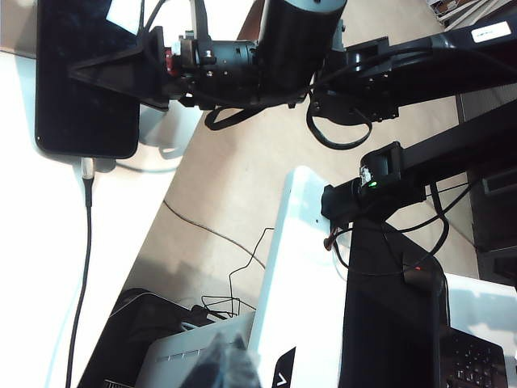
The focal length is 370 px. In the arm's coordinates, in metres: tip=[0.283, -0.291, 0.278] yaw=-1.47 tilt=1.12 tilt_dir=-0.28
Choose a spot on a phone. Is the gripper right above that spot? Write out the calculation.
Phone: at (87, 121)
Where the gripper would land: (41, 366)
Offset right in the image ≈ -0.022 m (as if seen from straight overhead; perspective puts the point's pixel right of the landing spot)
Offset up in the image ≈ 0.193 m
Image right, in the arm's axes = (cos(yaw), sin(yaw)) = (cos(-1.47), sin(-1.47)) = (0.101, -0.995)
Image up, in the arm's axes = (-sin(yaw), cos(yaw)) = (0.995, 0.101)
Move = offset right × image right + offset up × image up = -0.022 × (0.101, -0.995) + 0.193 × (0.995, 0.101) = (0.190, 0.041) m
New position = tip + move = (0.283, -0.291) + (0.190, 0.041) = (0.473, -0.250) m
Length of the move = √(0.190² + 0.041²) = 0.194 m
Lined up (within 0.02 m)? 0.194 ≥ 0.02, so no
